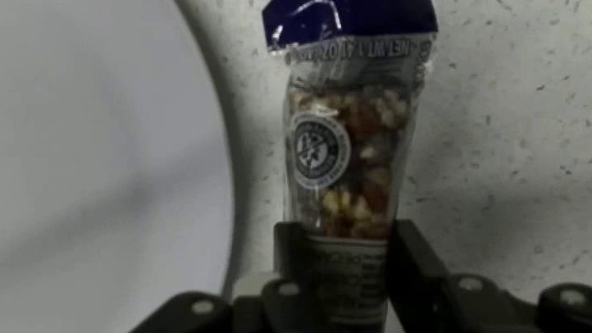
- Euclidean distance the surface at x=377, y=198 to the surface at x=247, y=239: 9.3 centimetres
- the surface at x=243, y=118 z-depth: 22.4 centimetres
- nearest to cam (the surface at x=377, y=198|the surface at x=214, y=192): the surface at x=377, y=198
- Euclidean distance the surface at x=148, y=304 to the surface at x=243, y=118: 8.2 centimetres
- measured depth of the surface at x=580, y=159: 24.4 centimetres
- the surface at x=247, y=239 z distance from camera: 23.7 centimetres
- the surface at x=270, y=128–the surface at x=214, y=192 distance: 3.2 centimetres
